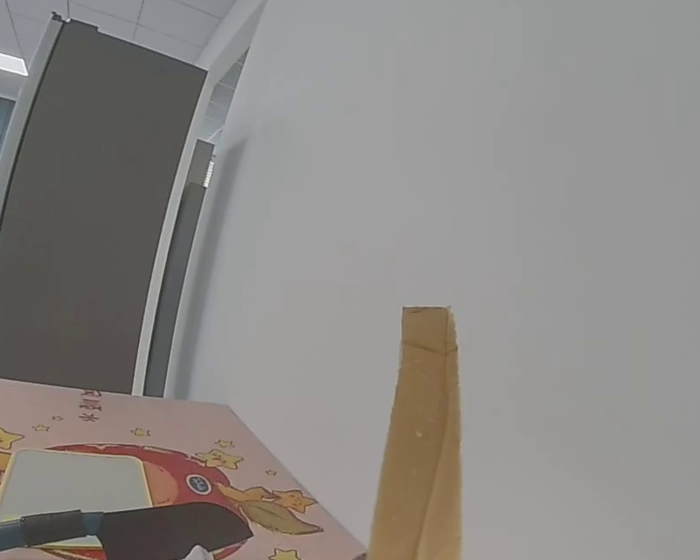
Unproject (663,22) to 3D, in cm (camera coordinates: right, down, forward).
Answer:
(30.0, -26.6, 35.5)

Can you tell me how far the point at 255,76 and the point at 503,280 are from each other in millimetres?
1543

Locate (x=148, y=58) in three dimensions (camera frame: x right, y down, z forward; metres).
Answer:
(-0.616, -0.668, 1.270)

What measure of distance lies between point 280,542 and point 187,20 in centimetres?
367.6

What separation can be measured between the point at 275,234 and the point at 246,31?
1827mm

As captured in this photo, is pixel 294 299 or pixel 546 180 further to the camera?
pixel 294 299

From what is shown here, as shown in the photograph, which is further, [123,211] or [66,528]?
[123,211]

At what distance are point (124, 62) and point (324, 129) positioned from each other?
0.742 m

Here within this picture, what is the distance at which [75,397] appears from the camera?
88.4cm

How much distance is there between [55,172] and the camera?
1.176 metres

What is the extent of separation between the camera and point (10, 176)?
111.0cm

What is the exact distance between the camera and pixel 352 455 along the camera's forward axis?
0.625m

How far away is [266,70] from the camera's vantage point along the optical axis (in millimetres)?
1553

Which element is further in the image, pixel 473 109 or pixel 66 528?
pixel 473 109

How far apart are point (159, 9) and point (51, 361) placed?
9.636 ft

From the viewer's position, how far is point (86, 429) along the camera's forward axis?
740 mm

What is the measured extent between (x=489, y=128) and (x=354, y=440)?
0.464 meters

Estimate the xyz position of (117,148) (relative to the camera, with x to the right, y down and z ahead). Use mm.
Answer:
(-682, -391, 1259)

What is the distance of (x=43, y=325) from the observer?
118.8 centimetres

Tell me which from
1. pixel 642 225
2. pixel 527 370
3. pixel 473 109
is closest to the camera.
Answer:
pixel 642 225

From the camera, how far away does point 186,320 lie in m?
1.676

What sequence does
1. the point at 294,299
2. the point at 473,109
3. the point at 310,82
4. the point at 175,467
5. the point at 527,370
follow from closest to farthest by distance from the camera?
1. the point at 527,370
2. the point at 473,109
3. the point at 175,467
4. the point at 294,299
5. the point at 310,82

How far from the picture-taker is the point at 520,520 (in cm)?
36.6
